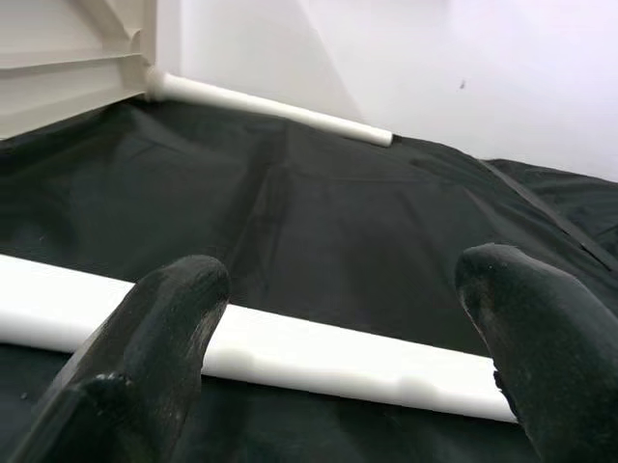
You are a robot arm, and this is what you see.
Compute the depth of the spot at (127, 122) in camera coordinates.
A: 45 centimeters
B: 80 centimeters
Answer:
A: 45 centimeters
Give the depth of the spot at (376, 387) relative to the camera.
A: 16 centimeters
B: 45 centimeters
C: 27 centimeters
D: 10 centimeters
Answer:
A: 16 centimeters
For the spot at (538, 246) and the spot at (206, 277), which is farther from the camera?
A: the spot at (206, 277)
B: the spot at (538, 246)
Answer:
B: the spot at (538, 246)
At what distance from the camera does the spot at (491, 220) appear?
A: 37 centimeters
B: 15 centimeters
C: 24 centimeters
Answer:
A: 37 centimeters
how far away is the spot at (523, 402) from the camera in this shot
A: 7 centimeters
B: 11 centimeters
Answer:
A: 7 centimeters
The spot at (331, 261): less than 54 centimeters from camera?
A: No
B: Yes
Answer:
B: Yes
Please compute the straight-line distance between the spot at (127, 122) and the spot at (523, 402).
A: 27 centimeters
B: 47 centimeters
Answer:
B: 47 centimeters
